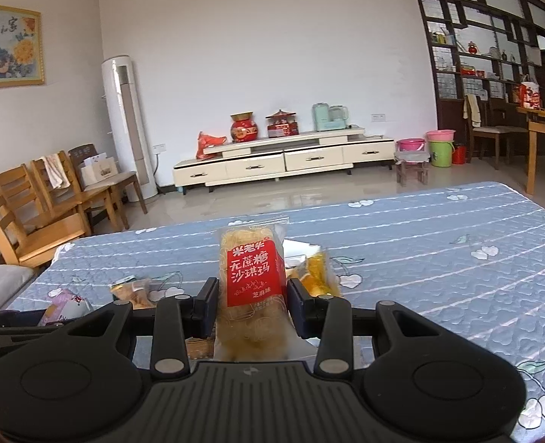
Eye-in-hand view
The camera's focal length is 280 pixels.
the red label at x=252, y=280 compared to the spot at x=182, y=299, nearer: The spot at x=182, y=299.
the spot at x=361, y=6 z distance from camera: 2.21 m.
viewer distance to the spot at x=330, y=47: 2.42 m.
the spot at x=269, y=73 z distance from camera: 2.56 m.
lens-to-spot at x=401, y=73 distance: 2.47 m.
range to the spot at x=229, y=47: 2.45 m.
